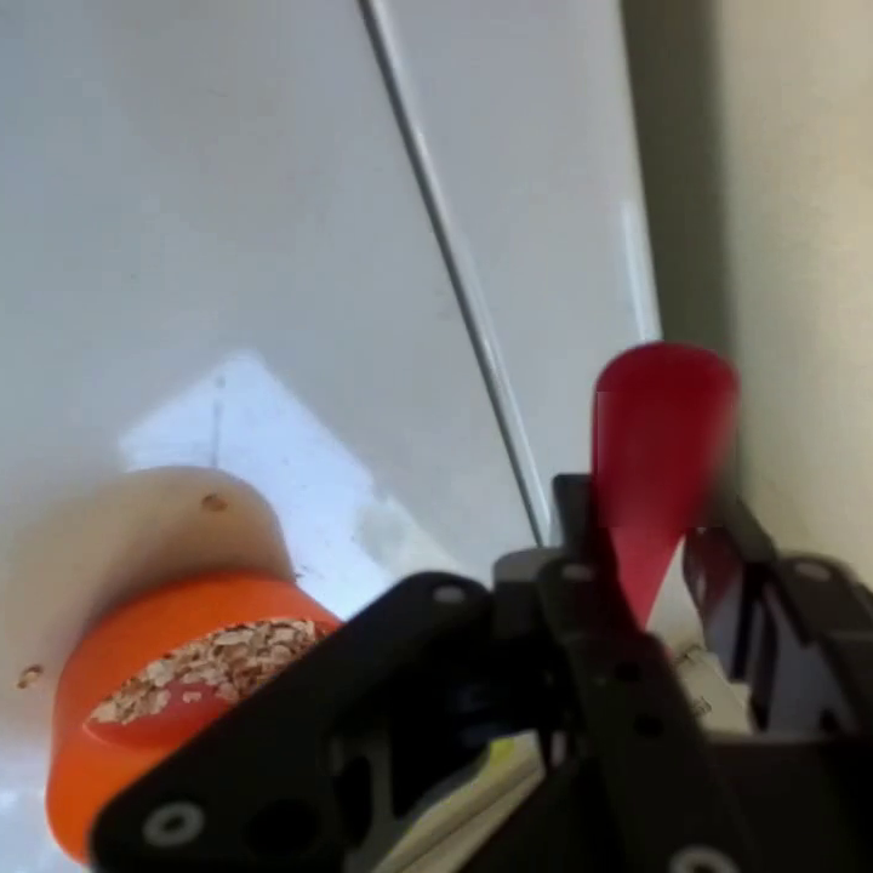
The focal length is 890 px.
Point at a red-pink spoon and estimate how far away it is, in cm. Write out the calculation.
Position in the image: (665, 438)
Opposite edges: (590, 477), (711, 490)
Span in the image = √((711 - 590)² + (490 - 477)²) = 122 px
Actual span ≈ 2.0 cm
Depth = focal length × actual span / span in the image = 890 × 2.0 / 122 = 14.6 cm
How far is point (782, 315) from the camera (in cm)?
42.8
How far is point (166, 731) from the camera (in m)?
0.35
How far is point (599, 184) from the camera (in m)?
0.33
